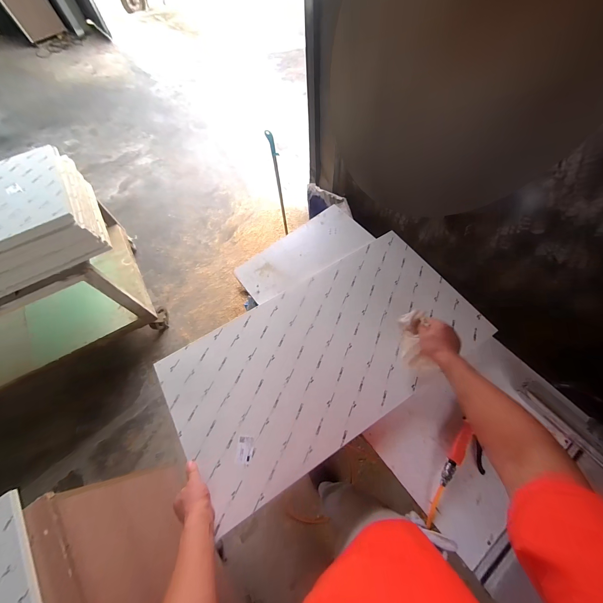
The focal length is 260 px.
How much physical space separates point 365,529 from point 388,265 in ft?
2.304

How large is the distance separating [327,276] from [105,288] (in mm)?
978

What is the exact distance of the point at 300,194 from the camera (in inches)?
86.10

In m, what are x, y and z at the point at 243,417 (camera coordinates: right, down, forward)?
(-0.152, 0.302, 0.678)

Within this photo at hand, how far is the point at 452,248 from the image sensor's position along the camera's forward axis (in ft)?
3.276

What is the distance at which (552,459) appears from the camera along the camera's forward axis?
0.348m

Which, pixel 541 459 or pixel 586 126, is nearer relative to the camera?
pixel 541 459

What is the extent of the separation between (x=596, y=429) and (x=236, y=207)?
2317 millimetres

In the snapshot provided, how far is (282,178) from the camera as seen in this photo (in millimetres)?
2309

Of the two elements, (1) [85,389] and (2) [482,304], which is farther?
(1) [85,389]

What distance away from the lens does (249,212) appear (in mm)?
2175

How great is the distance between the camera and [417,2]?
0.702 m

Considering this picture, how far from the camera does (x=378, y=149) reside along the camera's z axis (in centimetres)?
104.1

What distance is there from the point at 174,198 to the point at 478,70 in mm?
2284

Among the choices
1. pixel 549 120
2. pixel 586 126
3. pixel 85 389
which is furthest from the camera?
pixel 85 389

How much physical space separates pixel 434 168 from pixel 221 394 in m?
1.036

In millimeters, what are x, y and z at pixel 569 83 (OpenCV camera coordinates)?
(589, -480, 571)

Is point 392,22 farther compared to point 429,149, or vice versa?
point 429,149

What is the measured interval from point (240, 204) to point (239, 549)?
2256mm

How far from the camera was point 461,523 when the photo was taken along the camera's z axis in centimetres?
60.8

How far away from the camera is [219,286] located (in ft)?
5.847

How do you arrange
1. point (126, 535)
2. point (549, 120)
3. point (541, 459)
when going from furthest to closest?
1. point (126, 535)
2. point (549, 120)
3. point (541, 459)

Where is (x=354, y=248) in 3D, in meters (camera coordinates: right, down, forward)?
(0.187, -0.190, 0.922)
